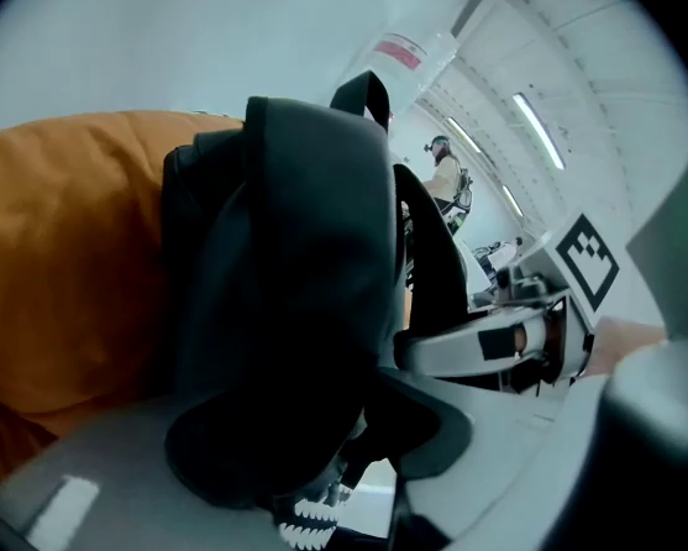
Is it pixel (x=472, y=137) or pixel (x=473, y=173) that's farther from the camera?
A. pixel (x=473, y=173)
B. pixel (x=472, y=137)
A
Pixel (x=414, y=157) or pixel (x=474, y=243): which one is farther away from the camera?
A. pixel (x=474, y=243)
B. pixel (x=414, y=157)
A
How far from pixel (x=474, y=243) is pixel (x=423, y=351)?
A. 696 cm
B. 365 cm
A
